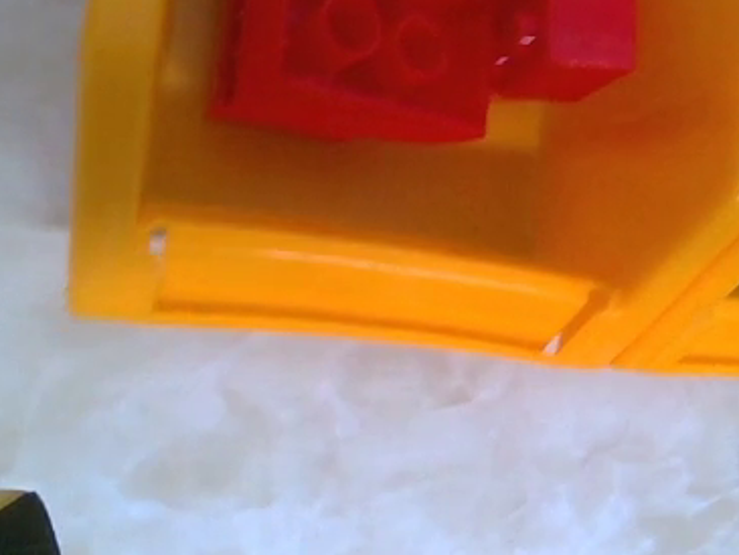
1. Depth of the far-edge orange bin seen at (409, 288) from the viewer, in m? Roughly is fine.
0.16 m
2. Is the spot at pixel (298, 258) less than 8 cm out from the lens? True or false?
False
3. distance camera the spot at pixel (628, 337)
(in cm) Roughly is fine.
18 cm
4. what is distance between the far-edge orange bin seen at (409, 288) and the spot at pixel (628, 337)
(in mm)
55 mm
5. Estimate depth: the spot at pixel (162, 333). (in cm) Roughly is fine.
19 cm
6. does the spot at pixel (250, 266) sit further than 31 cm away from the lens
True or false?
False
